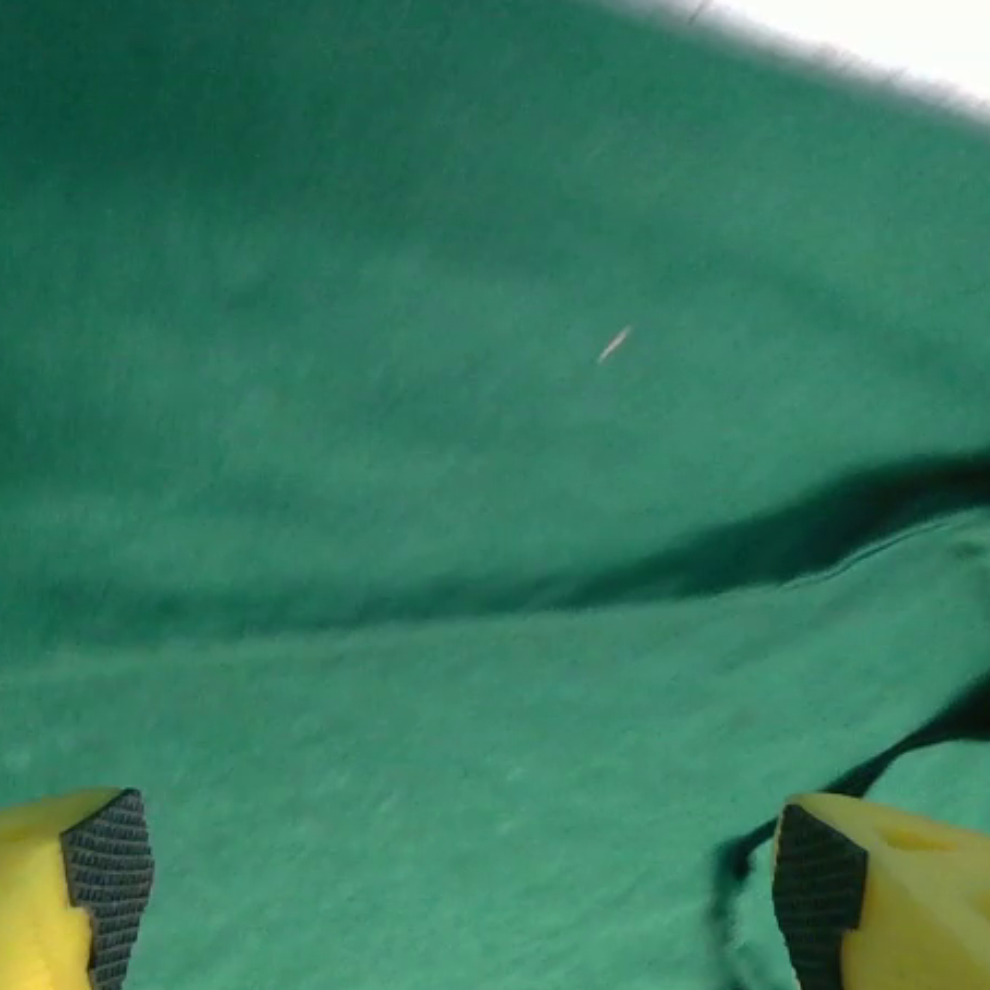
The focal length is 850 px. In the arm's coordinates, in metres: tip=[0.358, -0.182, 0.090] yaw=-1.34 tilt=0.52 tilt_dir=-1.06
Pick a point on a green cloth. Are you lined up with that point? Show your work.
Green cloth: at (400, 439)
Going straight down, the gripper lands at: (273, 610)
Gap right in the picture ≈ 0.024 m
Gap up in the picture ≈ 0.028 m
Picture right, in the arm's axes = (cos(yaw), sin(yaw)) = (cos(-1.34), sin(-1.34)) = (0.229, -0.973)
Picture up, in the arm's axes = (-sin(yaw), cos(yaw)) = (0.973, 0.229)
Move = gap right * picture right + gap up * picture up = 0.024 * (0.229, -0.973) + 0.028 * (0.973, 0.229) = (0.033, -0.017) m
Goal = tip + move = (0.358, -0.182) + (0.033, -0.017) = (0.391, -0.199) m
Distance to move = sqrt(0.033^2 + (-0.017)^2) = 0.037 m
Lined up (within 0.02 m)? 0.037 >= 0.02, so no
